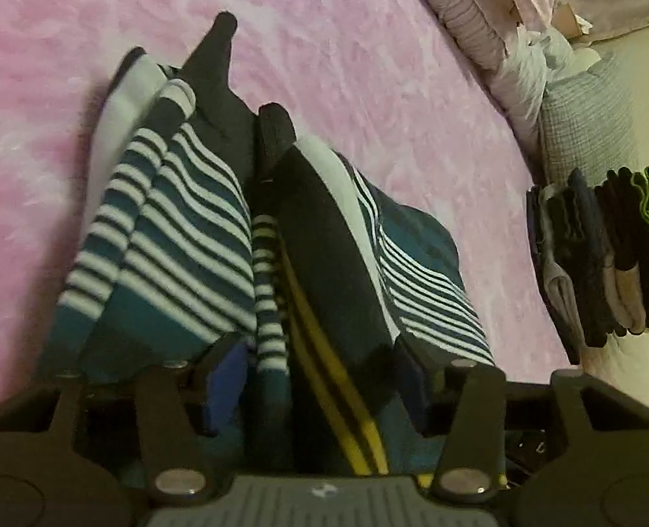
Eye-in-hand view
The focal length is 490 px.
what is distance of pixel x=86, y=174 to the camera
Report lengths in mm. around 157 millimetres
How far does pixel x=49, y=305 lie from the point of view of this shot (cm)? around 13.6 centimetres
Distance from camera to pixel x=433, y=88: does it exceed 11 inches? yep
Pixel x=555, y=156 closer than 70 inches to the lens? yep
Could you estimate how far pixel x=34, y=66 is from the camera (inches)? around 5.7 inches
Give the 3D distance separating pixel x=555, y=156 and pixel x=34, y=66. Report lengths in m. around 1.015 metres
